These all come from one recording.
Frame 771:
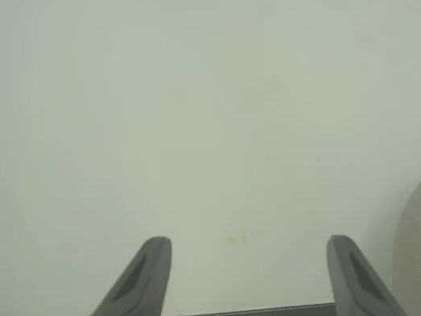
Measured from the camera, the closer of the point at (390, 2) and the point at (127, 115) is the point at (390, 2).
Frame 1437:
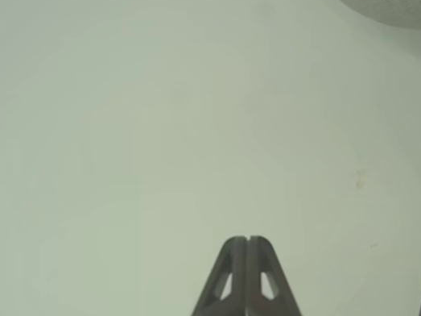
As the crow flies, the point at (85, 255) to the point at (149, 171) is 17.8 cm.
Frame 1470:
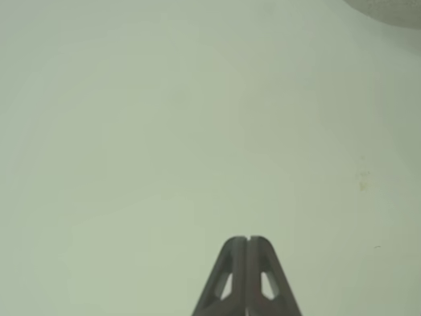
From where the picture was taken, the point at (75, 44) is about 54.3 cm away.
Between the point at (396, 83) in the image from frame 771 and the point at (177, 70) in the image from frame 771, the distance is 27.9 cm.
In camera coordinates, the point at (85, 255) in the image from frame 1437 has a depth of 64.0 cm.
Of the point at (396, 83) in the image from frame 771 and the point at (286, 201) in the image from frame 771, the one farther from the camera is the point at (286, 201) in the image from frame 771.
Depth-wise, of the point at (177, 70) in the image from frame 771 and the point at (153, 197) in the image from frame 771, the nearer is the point at (177, 70) in the image from frame 771.
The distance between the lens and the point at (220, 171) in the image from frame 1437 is 60.8 cm.
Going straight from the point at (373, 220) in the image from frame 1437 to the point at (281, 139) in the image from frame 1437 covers 22.7 cm.
